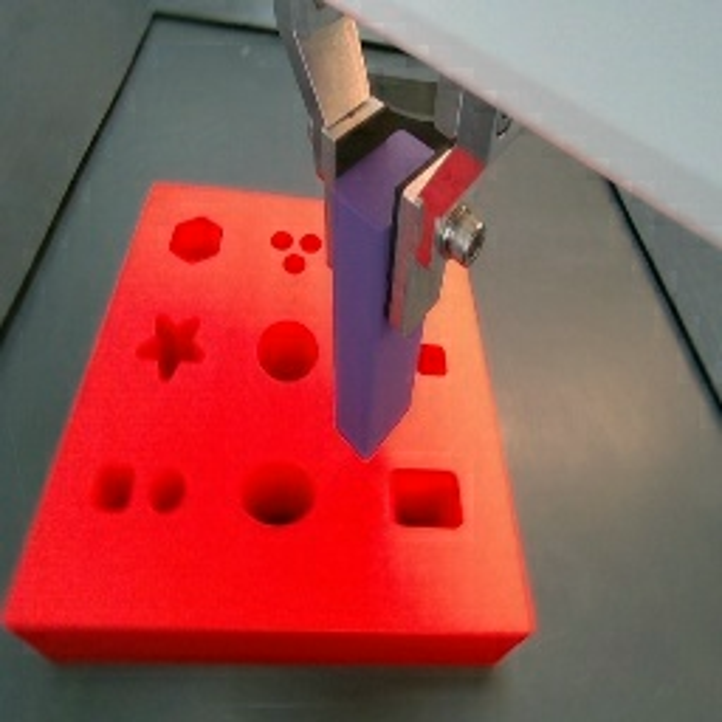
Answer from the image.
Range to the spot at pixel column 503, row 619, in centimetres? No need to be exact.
20 centimetres
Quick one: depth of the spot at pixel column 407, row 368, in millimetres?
179 millimetres
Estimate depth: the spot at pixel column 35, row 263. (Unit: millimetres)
337 millimetres
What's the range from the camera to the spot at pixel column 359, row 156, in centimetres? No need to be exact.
13 centimetres
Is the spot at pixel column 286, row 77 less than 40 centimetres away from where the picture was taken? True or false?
false
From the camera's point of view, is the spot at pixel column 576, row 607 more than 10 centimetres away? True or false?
true
